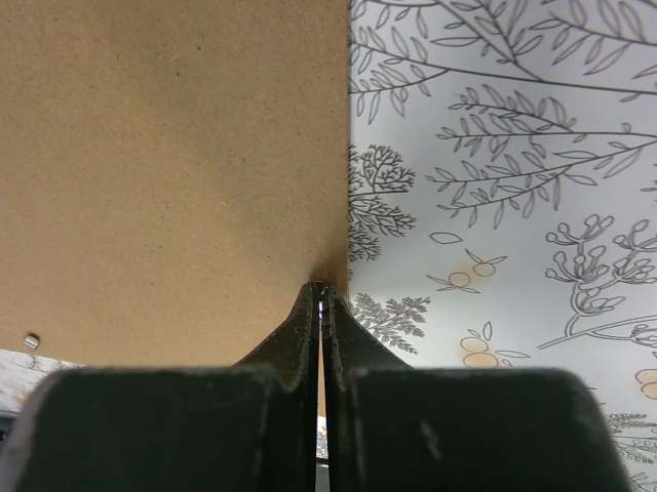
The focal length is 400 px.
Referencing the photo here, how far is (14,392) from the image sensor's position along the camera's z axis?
1.320 feet

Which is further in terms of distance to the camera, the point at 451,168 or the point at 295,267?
the point at 295,267

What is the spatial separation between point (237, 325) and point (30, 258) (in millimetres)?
101

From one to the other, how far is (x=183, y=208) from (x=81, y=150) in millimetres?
38

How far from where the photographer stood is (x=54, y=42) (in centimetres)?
11.3

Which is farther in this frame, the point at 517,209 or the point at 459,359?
the point at 459,359

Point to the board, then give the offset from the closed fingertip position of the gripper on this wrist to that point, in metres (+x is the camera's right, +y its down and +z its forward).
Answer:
(175, 175), offset (-0.048, -0.041, -0.017)

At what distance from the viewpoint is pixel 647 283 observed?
0.369 ft

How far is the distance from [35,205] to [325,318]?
130 millimetres

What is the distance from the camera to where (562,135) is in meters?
0.095

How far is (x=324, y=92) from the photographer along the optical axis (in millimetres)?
106

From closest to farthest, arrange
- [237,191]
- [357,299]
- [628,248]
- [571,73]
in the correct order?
[571,73]
[628,248]
[237,191]
[357,299]

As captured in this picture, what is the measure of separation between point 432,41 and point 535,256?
0.068 metres

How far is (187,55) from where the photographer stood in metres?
0.107

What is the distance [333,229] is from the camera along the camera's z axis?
133 mm

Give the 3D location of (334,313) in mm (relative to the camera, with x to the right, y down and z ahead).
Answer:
(2, 18, 112)

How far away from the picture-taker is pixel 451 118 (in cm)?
10.1

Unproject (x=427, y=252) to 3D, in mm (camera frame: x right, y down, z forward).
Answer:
(33, 2, 130)
